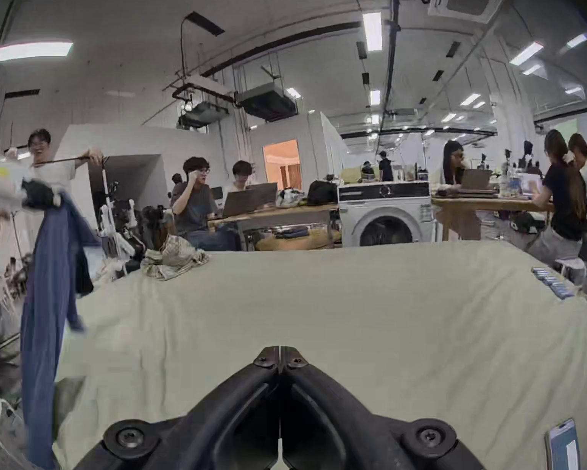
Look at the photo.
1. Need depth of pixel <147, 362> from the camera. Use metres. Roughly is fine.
0.33m
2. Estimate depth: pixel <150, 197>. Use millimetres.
4713mm
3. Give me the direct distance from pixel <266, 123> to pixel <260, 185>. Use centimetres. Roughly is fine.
536cm
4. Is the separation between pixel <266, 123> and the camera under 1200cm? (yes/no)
yes
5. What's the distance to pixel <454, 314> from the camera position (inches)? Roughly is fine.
15in
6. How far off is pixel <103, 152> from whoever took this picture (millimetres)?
3072mm
